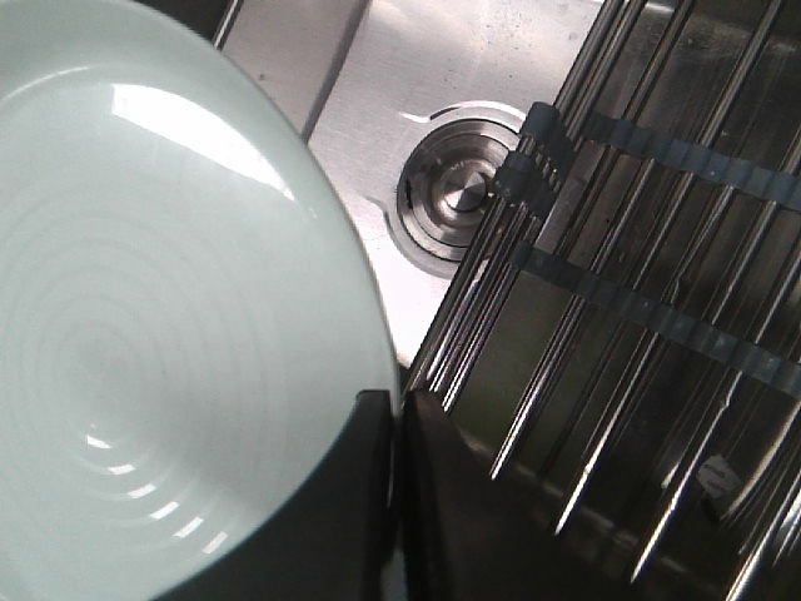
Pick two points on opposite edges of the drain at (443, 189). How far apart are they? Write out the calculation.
True span ≈ 12.1 cm
Endpoints: (412, 259), (476, 119)
Apparent span = √((476 − 412)² + (259 − 119)²) = 154 px
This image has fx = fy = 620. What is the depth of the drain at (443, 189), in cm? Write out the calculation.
Depth = focal length × true span ÷ apparent span = 620 × 12.1 ÷ 154 = 48.7 cm
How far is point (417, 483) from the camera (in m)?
0.089
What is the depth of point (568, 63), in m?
0.462
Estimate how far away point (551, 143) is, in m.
0.263
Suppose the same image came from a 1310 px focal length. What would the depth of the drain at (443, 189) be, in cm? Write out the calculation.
Depth = focal length × true span ÷ apparent span = 1310 × 12.1 ÷ 154 = 102.9 cm
